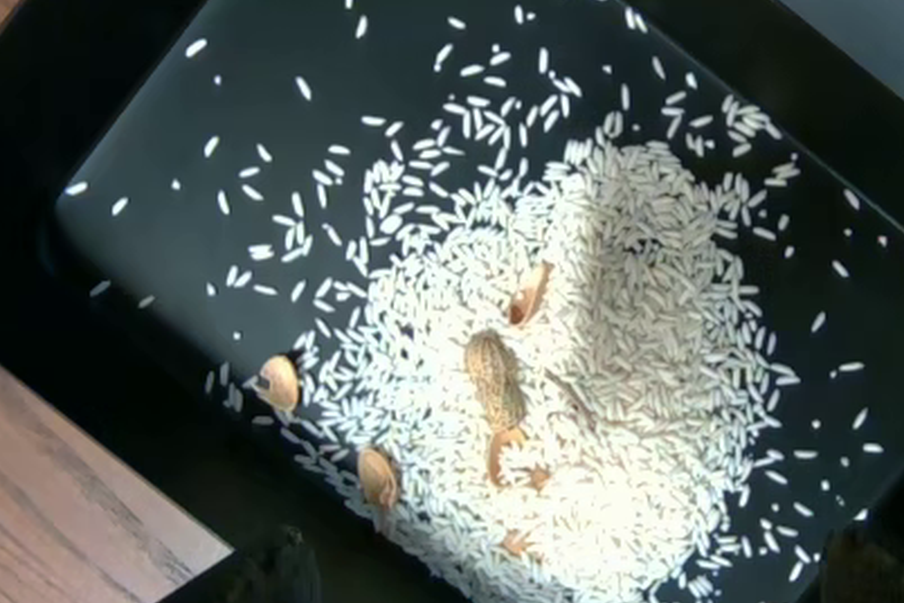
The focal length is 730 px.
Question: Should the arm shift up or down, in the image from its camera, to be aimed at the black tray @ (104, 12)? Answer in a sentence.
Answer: In the gripper's camera frame, the direction toward the black tray @ (104, 12) is up.

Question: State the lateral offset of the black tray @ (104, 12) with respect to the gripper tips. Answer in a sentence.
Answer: Taken left-right from the claw, the black tray @ (104, 12) is located 119mm to the left.

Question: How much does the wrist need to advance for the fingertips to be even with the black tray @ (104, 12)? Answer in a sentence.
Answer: To be level with the black tray @ (104, 12), the gripper must still advance 133mm.

